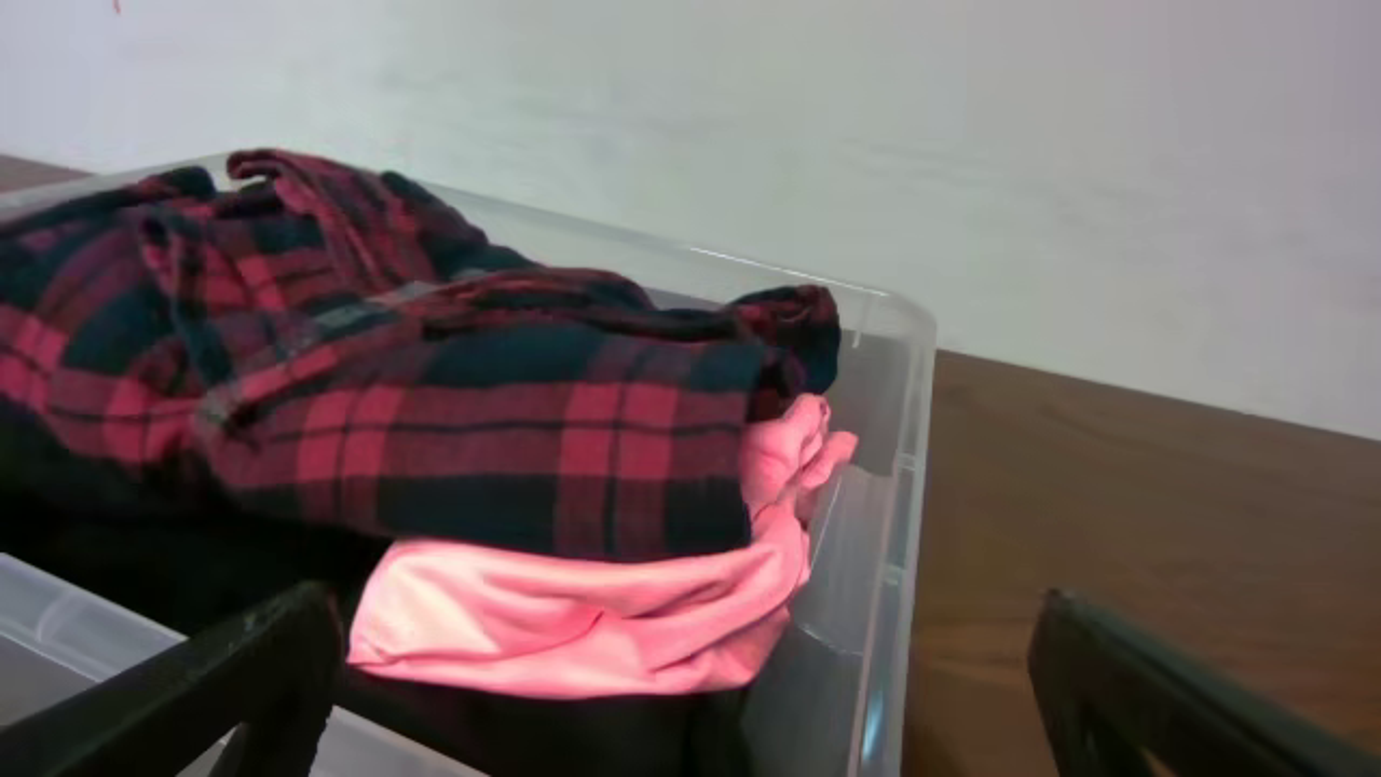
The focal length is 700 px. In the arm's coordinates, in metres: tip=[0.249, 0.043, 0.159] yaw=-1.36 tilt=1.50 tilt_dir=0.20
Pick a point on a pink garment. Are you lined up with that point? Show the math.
Pink garment: at (605, 605)
Where the gripper would land if lowered vertically: below the picture
Error right in the picture ≈ -0.016 m
Error up in the picture ≈ 0.065 m
Picture right, in the arm's axes = (cos(yaw), sin(yaw)) = (cos(-1.36), sin(-1.36)) = (0.209, -0.978)
Picture up, in the arm's axes = (-sin(yaw), cos(yaw)) = (0.978, 0.209)
Move = error right × picture right + error up × picture up = -0.016 × (0.209, -0.978) + 0.065 × (0.978, 0.209) = (0.060, 0.029) m
New position = tip + move = (0.249, 0.043) + (0.060, 0.029) = (0.309, 0.072) m
Length of the move = √(0.060² + 0.029²) = 0.067 m
Lined up (within 0.02 m)? 0.067 ≥ 0.02, so no
